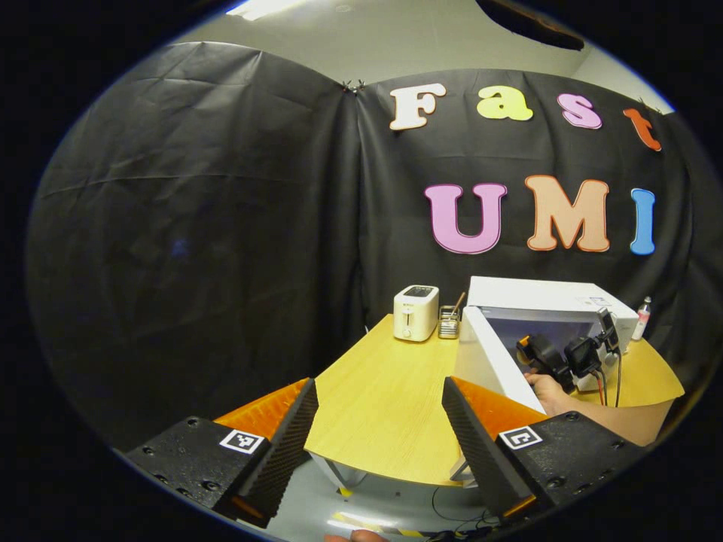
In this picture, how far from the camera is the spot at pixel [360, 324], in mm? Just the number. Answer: 1008
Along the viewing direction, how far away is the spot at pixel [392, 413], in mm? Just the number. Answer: 400
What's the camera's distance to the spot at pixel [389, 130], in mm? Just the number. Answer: 868
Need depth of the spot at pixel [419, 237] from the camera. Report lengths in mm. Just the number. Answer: 893
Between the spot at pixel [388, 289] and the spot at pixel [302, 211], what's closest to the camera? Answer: spot at pixel [302, 211]
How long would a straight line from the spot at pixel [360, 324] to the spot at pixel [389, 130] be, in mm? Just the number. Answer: 961
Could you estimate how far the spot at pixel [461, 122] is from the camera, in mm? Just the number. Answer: 717
